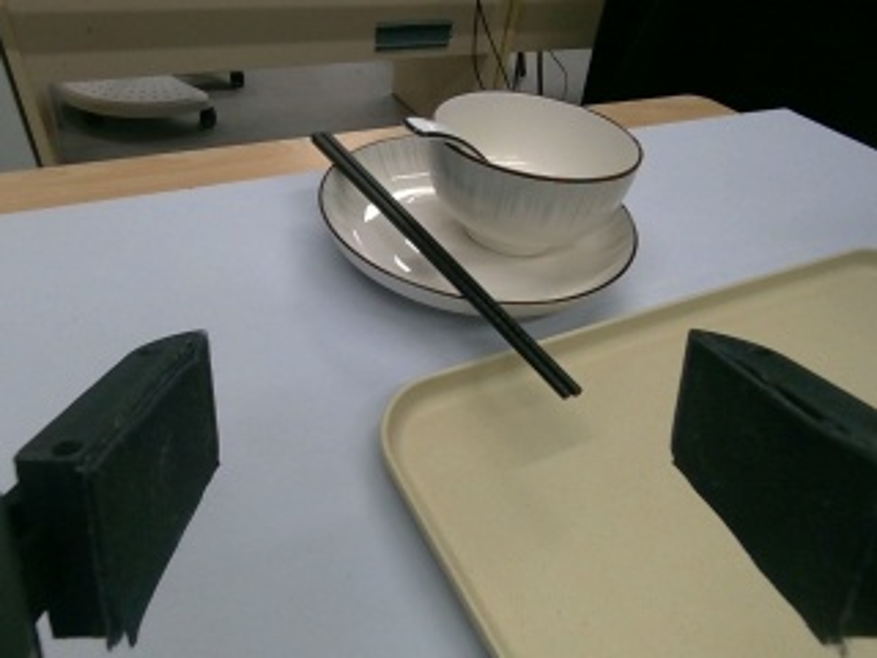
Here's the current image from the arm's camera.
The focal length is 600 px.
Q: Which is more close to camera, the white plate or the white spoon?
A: Comparing how far the white plate and the white spoon are from the camera, the nearer is the white spoon.
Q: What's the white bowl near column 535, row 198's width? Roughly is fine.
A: The true width of the white bowl near column 535, row 198 is 98 millimetres.
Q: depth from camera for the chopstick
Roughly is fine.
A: Along the camera's viewing axis, the chopstick is 261 millimetres out.
